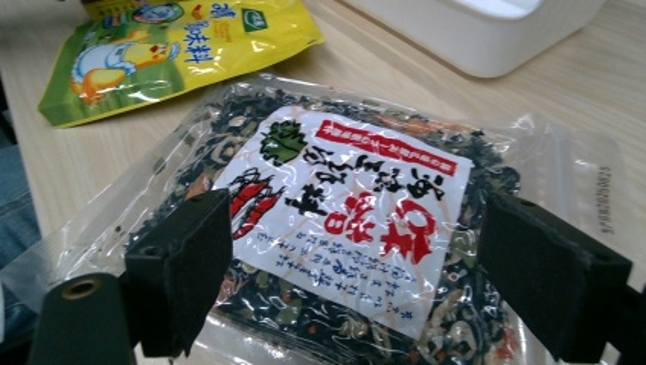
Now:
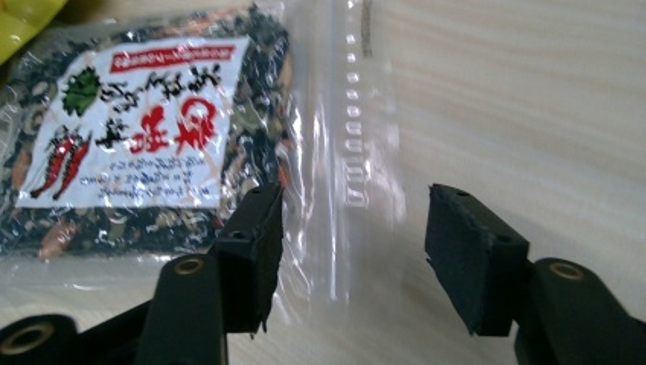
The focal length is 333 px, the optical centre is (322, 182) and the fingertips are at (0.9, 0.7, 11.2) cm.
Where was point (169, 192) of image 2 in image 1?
[365, 297]
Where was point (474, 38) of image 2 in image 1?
out of view
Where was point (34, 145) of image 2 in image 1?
[218, 174]
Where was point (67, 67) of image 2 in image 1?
[272, 112]
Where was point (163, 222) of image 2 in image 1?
[349, 330]
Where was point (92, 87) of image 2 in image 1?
[293, 142]
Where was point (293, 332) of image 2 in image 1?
out of view
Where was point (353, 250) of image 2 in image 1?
out of view
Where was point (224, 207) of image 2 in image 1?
[424, 344]
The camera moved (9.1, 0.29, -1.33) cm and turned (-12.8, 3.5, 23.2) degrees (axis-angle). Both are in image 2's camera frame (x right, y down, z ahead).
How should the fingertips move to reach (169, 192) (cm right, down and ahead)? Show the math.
Same point in image 1: (365, 297)
Lens distortion: small
Without the rotation = (365, 297) rotated by (12.8, -3.5, -23.2) degrees = (369, 199)
Disparity in x = 369 - 169 = 200 px
Pixels from centre = 369 - 322 = 47 px
Depth = (focal length · move right - pixels from centre · move ahead) / disparity = (333 · 9.1 - 47 · (-1.33)) / 200 = (3030.3 - (-62.51)) / 200 = 3092.81 / 200 = 15.5 cm
Right of the camera = (x - centre x) · depth / focal length = (169 - 322) · 15.5 / 333 = -7.1 cm
Down from the camera = (y - centre y) · depth / focal length = (192 - 182) · 15.5 / 333 = 0.5 cm
Offset = (right, down, depth) - fingertips = (-7.1, 0.5, 15.5) - (0.9, 0.7, 11.2) = (-8.0, -0.2, 4.3) cm
Between the fingers? no
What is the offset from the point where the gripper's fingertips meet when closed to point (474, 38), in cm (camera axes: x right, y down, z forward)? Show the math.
Same point in image 1: out of view, so can't triangulate
Depth by eye ≈ 16.6 cm
Right of the camera = (x - centre x) · depth / focal length = (474 - 322) · 16.6 / 333 = 7.6 cm
Down from the camera = (y - centre y) · depth / focal length = (38 - 182) · 16.6 / 333 = -7.2 cm
Offset = (right, down, depth) - fingertips = (7.6, -7.2, 16.6) - (0.9, 0.7, 11.2) = (6.7, -7.9, 5.4) cm
Between the fingers? no
